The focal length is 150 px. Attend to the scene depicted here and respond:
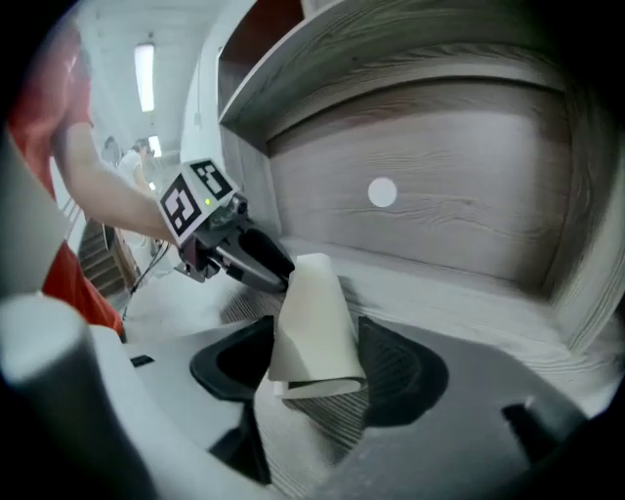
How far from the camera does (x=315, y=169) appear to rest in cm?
30.2

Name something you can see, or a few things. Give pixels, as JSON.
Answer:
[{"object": "back panel", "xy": [469, 177]}]

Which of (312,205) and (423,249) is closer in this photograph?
(423,249)

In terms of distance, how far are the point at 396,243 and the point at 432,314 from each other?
0.463 feet

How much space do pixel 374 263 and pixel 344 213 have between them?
0.12m

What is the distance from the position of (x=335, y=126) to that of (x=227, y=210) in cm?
24.4

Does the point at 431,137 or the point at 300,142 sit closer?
the point at 431,137

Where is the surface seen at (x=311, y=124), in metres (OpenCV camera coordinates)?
(-0.007, -0.259, 0.260)

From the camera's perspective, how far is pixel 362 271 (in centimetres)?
23.2

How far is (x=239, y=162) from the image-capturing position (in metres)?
0.32

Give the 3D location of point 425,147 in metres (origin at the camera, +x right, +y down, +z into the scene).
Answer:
(0.160, -0.142, 0.159)

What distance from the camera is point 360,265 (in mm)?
250

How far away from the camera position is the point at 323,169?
11.42 inches

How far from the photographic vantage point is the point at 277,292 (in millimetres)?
187

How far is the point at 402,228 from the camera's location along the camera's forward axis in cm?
22.8

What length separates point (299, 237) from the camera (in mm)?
424

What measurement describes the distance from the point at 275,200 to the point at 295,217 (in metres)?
0.09

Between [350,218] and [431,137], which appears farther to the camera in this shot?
[350,218]
